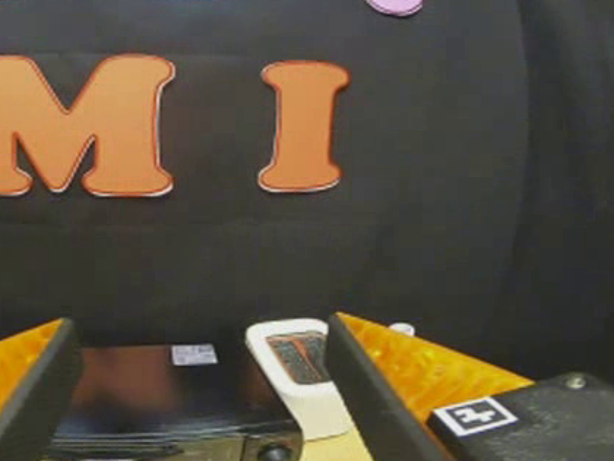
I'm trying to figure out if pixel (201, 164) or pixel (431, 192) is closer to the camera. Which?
pixel (201, 164)
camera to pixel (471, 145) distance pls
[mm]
about 1092 mm
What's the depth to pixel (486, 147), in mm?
about 1108 mm
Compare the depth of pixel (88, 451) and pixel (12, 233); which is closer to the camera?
pixel (88, 451)
